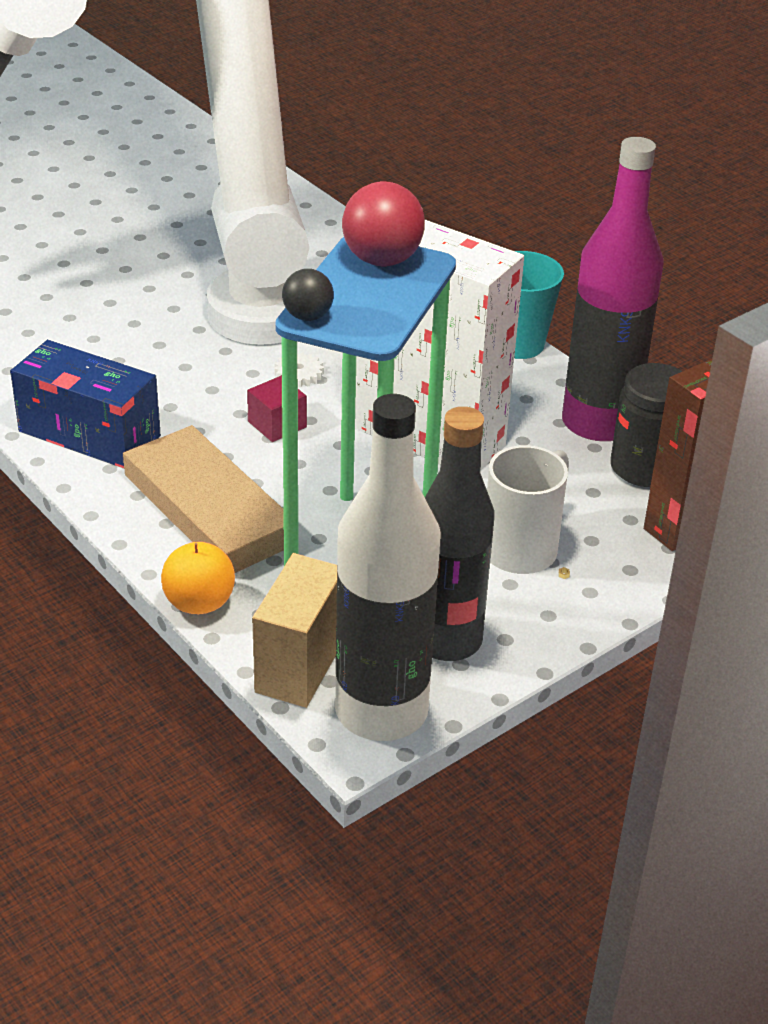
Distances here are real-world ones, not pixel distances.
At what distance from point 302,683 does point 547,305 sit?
1.820 ft

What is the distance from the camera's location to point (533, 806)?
2355mm

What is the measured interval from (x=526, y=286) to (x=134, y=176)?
0.553 m

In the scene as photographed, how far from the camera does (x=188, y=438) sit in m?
1.547

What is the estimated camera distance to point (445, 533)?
1.282 meters

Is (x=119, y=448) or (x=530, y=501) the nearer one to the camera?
(x=530, y=501)

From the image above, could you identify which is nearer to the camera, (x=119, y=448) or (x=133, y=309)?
(x=119, y=448)

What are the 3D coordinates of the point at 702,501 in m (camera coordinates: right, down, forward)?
(0.149, -0.005, 0.764)

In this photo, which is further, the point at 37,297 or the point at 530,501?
the point at 37,297

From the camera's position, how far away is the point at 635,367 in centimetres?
152.6

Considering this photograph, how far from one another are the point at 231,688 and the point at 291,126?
2.831 metres

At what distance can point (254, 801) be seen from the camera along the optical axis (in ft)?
7.700

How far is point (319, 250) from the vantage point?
1.870 m

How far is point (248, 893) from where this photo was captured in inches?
87.54

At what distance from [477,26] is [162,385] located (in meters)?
3.062

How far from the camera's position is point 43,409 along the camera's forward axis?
1.556m

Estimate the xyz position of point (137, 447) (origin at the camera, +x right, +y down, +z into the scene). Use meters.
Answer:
(-0.231, -0.060, 1.534)
